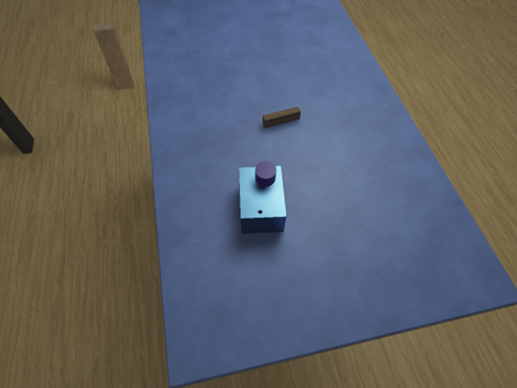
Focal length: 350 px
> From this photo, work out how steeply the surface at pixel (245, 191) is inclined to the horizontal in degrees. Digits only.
0
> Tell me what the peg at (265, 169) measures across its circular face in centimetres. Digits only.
3.6
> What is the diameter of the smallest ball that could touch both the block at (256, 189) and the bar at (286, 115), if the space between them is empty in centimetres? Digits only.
14.0
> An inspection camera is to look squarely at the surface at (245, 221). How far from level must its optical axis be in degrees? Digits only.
2
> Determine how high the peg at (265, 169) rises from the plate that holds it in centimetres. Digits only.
2.5
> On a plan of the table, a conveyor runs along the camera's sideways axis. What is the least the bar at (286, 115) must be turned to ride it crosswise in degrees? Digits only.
69
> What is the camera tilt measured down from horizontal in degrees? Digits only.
58
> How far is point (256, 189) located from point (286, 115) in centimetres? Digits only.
21.6
